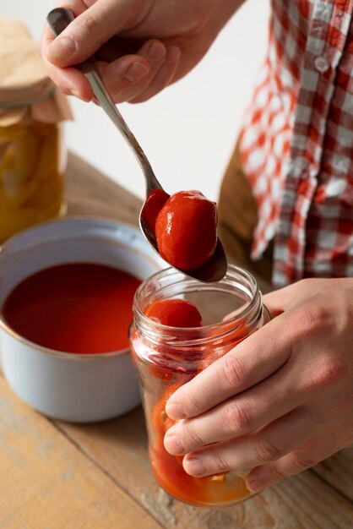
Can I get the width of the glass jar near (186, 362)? 7.5 centimetres
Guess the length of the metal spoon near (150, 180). 18.1 centimetres
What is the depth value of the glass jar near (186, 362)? 62.2 centimetres
